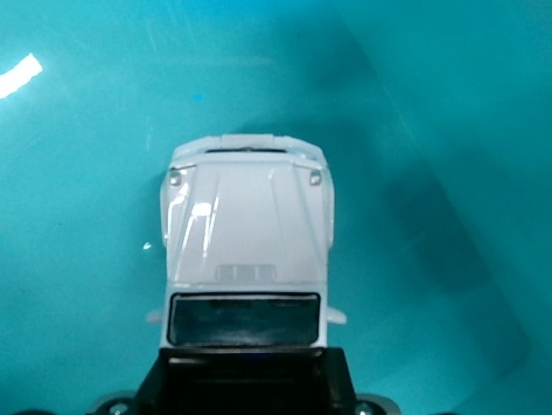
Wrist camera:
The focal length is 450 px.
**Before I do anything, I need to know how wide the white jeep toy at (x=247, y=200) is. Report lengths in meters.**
0.050 m

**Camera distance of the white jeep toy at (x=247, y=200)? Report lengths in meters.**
0.133 m

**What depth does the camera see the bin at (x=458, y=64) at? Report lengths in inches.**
4.8 in

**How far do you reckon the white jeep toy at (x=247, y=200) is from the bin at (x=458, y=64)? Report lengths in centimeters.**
6.9 cm

